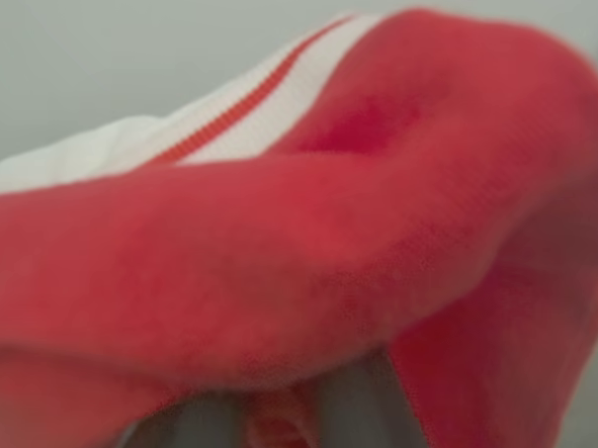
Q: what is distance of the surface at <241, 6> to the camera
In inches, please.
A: 20.8 inches.
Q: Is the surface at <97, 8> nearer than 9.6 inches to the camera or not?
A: No.
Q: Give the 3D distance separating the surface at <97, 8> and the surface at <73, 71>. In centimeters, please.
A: 6.7 centimeters.
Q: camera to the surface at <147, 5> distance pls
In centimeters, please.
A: 48.0 centimeters.
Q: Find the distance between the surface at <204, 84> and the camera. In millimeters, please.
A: 558 millimeters.
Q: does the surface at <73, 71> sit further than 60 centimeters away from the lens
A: No.
